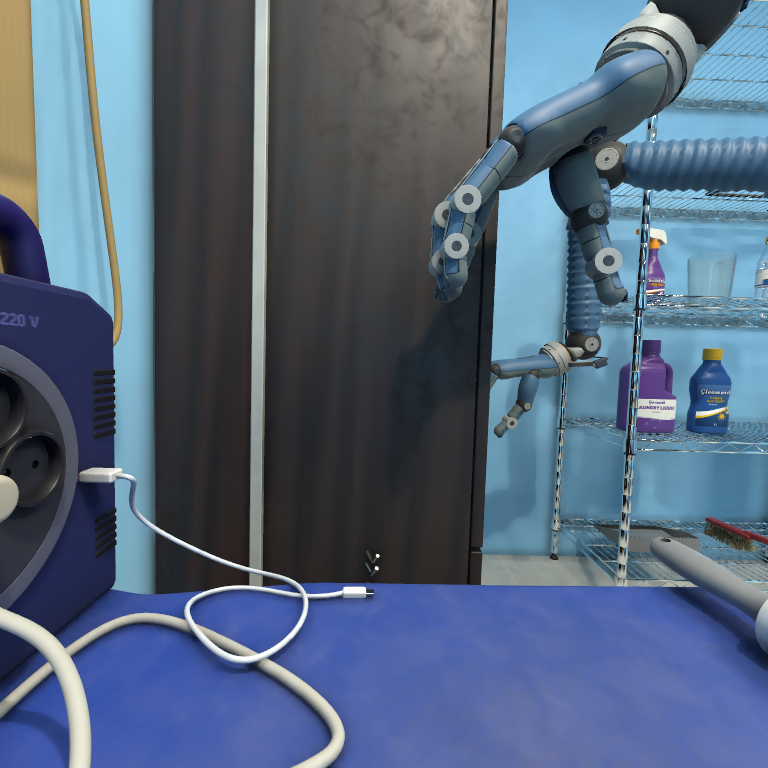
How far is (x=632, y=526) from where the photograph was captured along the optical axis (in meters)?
1.494

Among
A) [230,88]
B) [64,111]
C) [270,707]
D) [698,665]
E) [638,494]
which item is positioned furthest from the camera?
[638,494]

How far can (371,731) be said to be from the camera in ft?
0.704

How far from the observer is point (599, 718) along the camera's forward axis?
8.93 inches

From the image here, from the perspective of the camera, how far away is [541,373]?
37.70 inches

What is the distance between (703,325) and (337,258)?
164.0cm

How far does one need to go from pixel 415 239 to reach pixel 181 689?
0.496 m

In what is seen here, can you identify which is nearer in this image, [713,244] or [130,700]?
[130,700]

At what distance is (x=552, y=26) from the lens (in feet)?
4.804

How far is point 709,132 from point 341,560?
6.555 ft

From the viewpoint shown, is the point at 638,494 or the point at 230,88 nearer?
the point at 230,88

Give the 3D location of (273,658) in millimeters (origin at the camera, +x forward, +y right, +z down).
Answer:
(264, -74, 183)

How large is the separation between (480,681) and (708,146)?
107.5cm

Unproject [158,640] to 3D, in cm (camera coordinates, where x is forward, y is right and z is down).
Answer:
(27.8, -15.8, 18.0)

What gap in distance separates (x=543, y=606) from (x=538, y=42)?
6.216 feet

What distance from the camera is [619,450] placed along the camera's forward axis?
1.564 meters

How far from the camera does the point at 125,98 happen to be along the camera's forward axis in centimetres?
45.1

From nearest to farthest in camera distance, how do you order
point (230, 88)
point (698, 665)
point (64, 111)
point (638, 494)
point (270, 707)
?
point (270, 707)
point (698, 665)
point (64, 111)
point (230, 88)
point (638, 494)

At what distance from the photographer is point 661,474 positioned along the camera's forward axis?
157.3 centimetres

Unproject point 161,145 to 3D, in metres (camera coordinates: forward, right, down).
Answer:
(0.502, -0.282, -0.303)

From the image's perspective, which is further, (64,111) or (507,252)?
(507,252)

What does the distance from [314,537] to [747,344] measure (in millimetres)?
1855

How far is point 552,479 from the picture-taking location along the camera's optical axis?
1.567 metres
